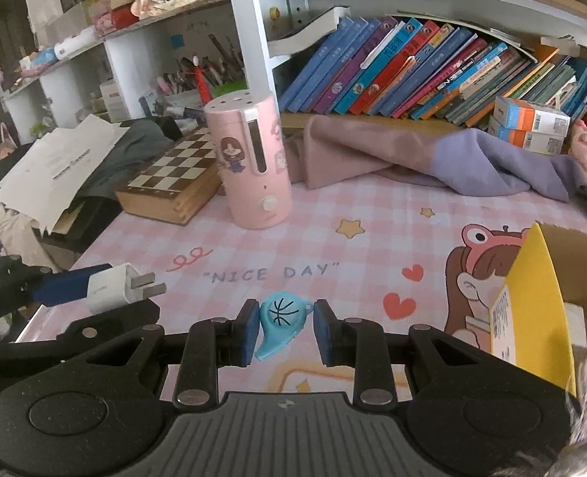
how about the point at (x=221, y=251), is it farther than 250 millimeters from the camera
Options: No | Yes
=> Yes
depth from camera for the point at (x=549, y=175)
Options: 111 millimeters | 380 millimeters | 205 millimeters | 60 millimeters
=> 380 millimeters
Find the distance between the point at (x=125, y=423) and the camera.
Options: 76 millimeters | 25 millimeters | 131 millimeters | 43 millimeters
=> 43 millimeters
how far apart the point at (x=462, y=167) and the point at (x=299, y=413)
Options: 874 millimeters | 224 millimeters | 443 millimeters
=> 443 millimeters
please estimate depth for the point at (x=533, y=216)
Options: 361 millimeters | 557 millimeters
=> 361 millimeters
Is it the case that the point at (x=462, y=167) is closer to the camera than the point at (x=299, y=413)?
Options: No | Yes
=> No
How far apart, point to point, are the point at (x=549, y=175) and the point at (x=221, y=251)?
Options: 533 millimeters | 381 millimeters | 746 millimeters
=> 533 millimeters
